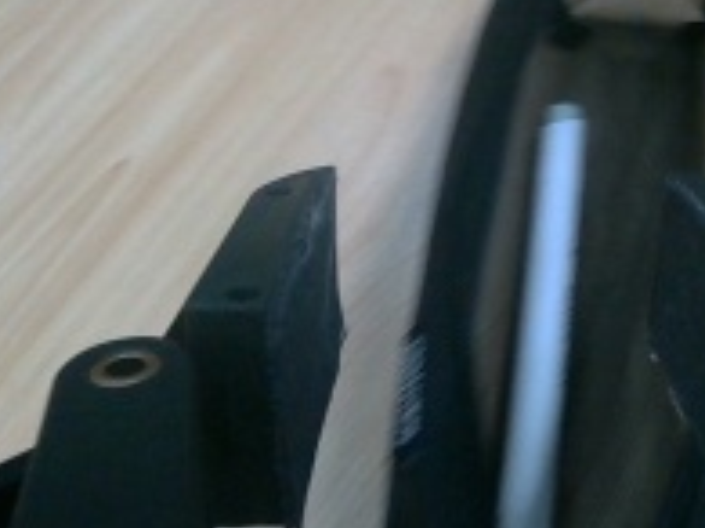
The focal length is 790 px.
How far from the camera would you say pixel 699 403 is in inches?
3.53

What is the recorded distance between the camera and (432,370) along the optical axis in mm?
137

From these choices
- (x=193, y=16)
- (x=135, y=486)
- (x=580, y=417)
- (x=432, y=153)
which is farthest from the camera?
(x=193, y=16)

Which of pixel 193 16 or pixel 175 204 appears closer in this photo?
pixel 175 204

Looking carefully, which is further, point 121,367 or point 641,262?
point 641,262

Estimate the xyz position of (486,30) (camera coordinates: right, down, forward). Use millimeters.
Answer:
(30, -53, 173)

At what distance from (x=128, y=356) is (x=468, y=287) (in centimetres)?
7.8

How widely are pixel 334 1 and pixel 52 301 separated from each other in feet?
0.453

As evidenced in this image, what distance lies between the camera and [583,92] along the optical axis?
240 millimetres

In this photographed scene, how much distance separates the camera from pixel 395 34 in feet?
0.876

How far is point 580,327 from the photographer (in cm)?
20.9

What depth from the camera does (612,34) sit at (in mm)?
246

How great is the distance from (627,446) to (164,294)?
5.42 inches

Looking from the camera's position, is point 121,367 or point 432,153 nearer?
point 121,367

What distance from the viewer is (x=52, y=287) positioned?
0.251 metres

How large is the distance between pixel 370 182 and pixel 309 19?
0.074 m

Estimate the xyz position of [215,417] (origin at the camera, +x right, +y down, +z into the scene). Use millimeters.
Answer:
(-13, 15, 80)

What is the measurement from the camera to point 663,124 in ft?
0.749

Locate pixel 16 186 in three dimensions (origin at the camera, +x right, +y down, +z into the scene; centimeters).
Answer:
(-11.1, -2.6, 27.2)

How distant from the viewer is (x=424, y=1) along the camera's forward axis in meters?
0.270

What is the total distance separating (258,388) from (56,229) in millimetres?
202

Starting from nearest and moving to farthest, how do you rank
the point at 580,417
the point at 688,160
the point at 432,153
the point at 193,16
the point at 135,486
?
the point at 135,486
the point at 580,417
the point at 688,160
the point at 432,153
the point at 193,16
